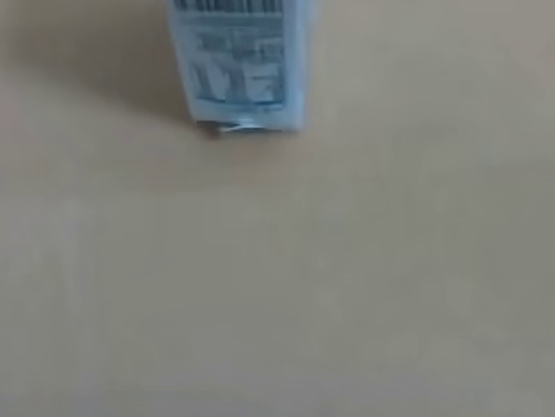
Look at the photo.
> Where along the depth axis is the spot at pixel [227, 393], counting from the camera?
The distance from the camera to the spot at pixel [227, 393] is 33.0cm.
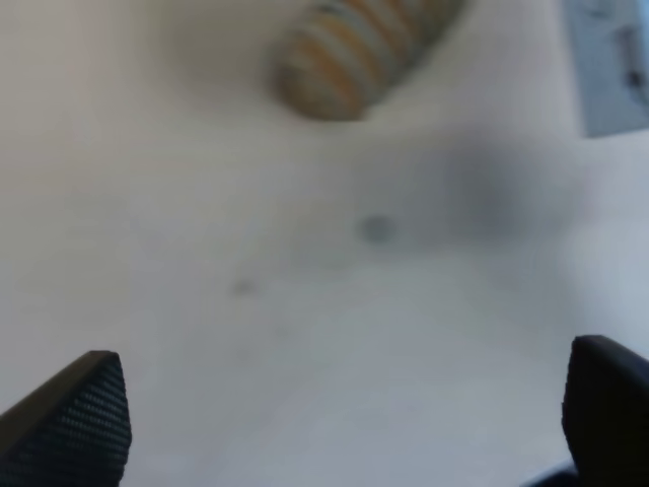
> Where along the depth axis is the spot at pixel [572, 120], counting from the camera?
The distance from the camera to the spot at pixel [572, 120] is 32.2cm.
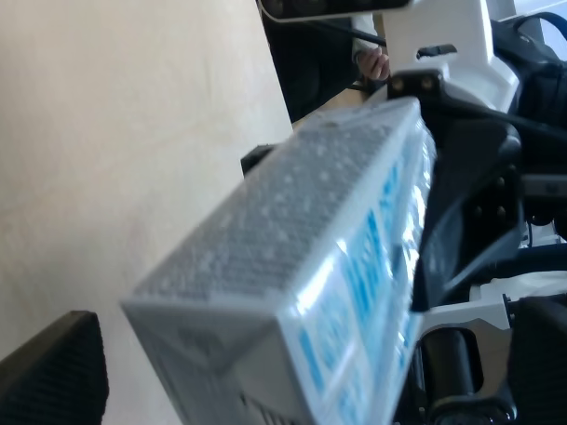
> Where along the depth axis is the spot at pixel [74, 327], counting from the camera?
The distance from the camera to the spot at pixel [74, 327] is 10.8cm.
